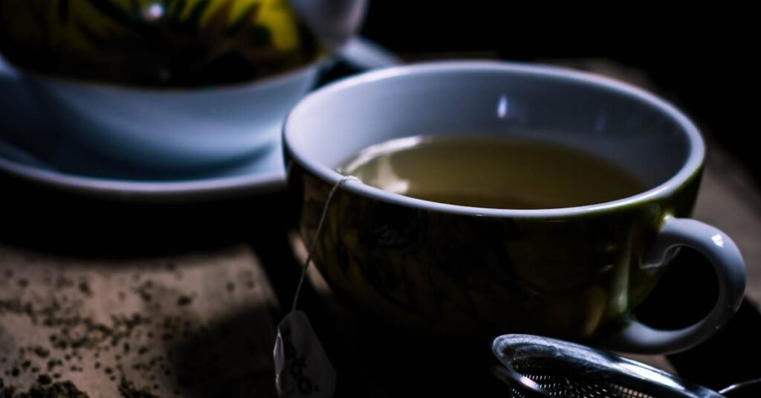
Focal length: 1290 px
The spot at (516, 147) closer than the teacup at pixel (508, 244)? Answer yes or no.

no

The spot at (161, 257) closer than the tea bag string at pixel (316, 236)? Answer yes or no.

no

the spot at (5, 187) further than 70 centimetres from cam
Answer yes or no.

no

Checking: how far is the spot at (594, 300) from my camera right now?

29.4 centimetres

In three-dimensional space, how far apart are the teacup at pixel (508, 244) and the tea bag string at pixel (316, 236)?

5.0 centimetres

